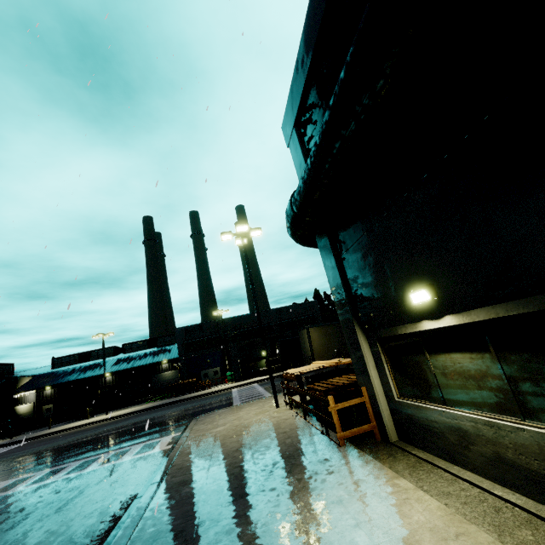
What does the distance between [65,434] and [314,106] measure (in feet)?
111

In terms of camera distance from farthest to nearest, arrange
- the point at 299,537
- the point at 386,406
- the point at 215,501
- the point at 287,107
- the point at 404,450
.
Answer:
the point at 287,107, the point at 386,406, the point at 404,450, the point at 215,501, the point at 299,537

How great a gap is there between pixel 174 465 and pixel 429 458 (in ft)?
24.1

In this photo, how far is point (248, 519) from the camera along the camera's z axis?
481cm

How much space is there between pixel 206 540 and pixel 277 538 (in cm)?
127

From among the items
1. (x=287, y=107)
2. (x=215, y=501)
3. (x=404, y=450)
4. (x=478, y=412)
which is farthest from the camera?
(x=287, y=107)

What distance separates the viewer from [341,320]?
8469 mm

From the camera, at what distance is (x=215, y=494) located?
6.03 meters

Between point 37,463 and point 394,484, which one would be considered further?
point 37,463

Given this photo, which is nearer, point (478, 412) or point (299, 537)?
point (299, 537)

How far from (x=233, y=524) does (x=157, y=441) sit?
1128 cm

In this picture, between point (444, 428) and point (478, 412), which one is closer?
point (478, 412)

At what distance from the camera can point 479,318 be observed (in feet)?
13.6

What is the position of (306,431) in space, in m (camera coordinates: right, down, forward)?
(1.13, 5.20, 8.93)

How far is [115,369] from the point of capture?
4359cm

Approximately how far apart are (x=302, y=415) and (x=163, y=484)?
5592 millimetres

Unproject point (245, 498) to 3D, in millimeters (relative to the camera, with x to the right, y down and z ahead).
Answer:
(-545, 4592, 5535)

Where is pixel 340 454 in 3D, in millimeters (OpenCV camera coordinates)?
(1635, 4391, 6582)

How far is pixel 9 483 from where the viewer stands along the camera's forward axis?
12.4 meters

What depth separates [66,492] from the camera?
9.29 m

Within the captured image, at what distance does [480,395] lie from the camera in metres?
4.48

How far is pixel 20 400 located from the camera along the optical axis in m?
42.0

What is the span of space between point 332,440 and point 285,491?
257 cm
